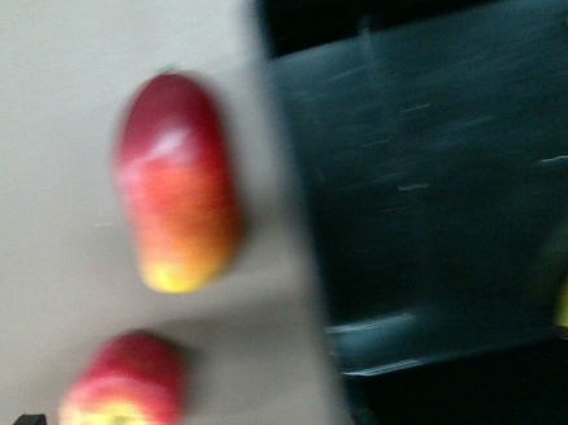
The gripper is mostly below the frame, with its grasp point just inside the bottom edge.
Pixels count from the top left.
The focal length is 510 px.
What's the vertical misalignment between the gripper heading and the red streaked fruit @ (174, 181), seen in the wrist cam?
up: 7.9 cm

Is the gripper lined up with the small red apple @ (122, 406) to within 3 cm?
no

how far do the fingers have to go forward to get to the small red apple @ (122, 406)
around 11.3 cm

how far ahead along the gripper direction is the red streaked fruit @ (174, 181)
around 9.4 cm

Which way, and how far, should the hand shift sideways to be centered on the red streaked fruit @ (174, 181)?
left: 1.9 cm

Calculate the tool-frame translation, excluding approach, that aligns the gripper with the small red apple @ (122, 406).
left: 5.1 cm; down: 4.5 cm

